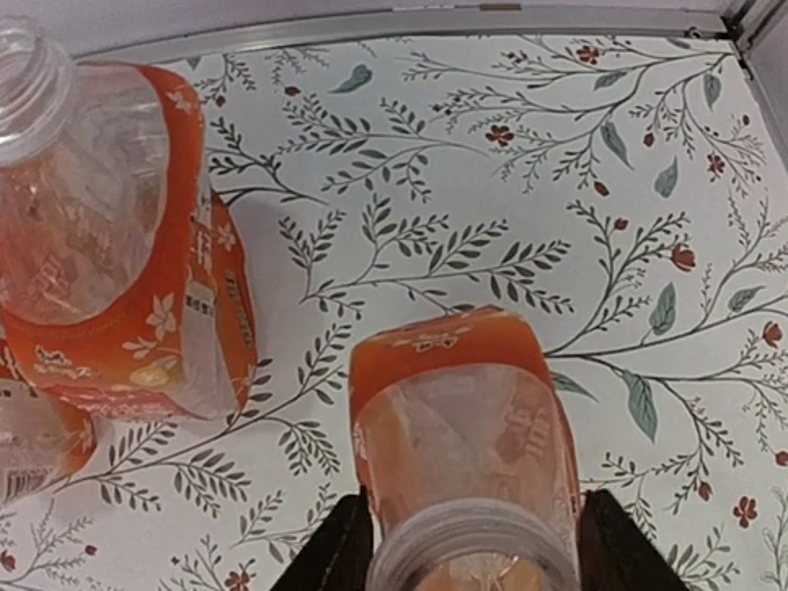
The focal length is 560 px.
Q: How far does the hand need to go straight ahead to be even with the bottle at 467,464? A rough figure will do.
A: ~0.01 m
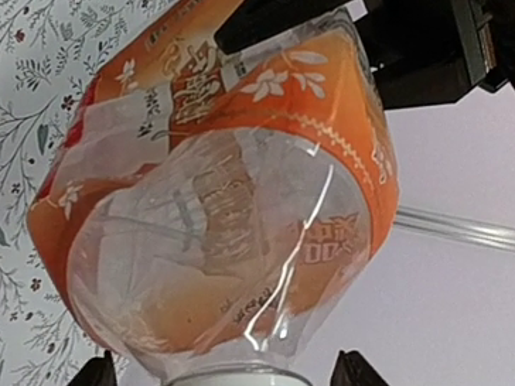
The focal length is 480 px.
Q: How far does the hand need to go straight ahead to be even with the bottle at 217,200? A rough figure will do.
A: ~0.02 m
